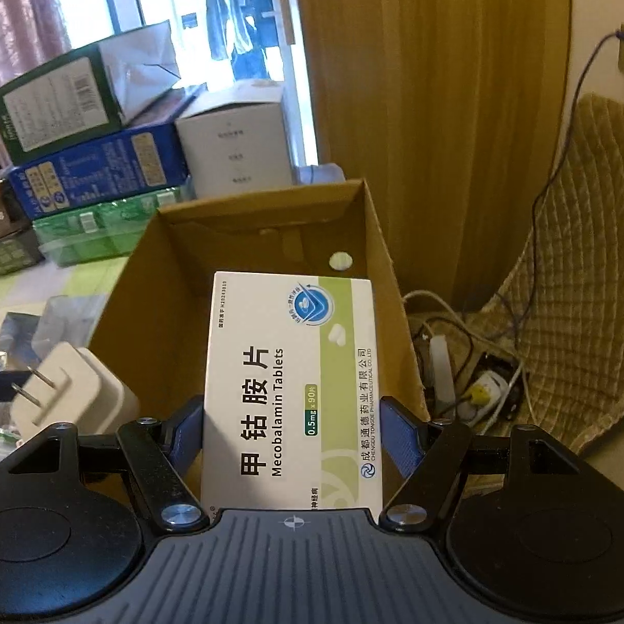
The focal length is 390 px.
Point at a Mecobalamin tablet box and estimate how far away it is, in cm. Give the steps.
Position in the image: (289, 387)
Edges: (204, 392), (379, 392)
Size in pixels = 379 − 204 = 175 px
Actual size ≈ 6.2 cm
Depth = focal length × actual size / size in pixels = 390 × 6.2 / 175 = 13.8 cm
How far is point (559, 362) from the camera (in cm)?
56.4
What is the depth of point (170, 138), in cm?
40.5
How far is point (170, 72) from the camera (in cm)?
51.8
